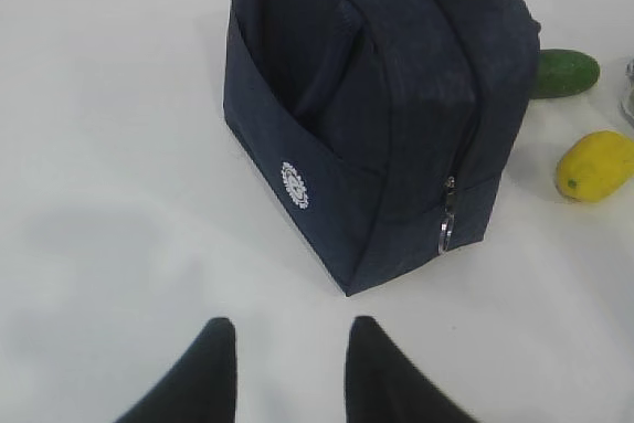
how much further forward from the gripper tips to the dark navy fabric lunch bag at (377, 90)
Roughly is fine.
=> About 18 centimetres
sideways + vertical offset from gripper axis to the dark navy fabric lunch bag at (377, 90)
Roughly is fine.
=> Right: 5 centimetres and up: 3 centimetres
